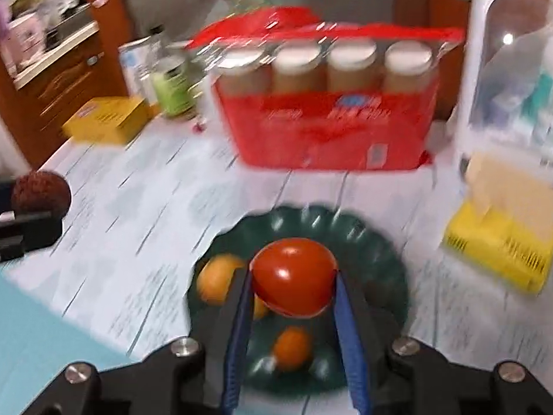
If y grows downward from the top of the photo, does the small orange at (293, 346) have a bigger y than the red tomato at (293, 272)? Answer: yes
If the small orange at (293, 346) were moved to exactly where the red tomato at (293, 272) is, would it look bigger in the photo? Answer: yes
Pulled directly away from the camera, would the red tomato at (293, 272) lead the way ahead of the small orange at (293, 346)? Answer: no
